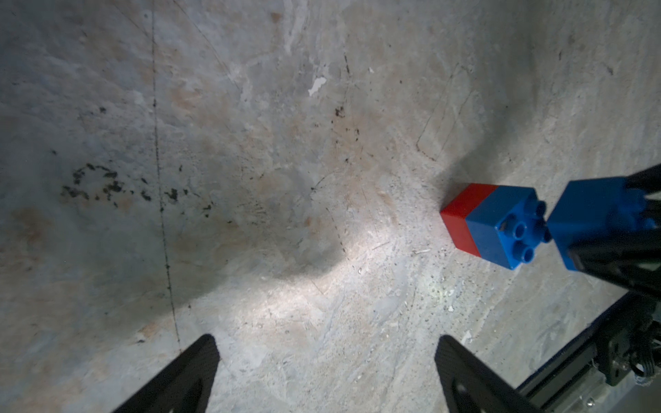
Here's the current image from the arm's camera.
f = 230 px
In photo terms, if a rope tied to the lego at (600, 208) is pulled leftwards, does the lego at (600, 208) move away from the centre or toward the centre?
Toward the centre
Suppose I mirror this picture across its horizontal axis. Would the lego at (600, 208) then appear on the right or left?
Right
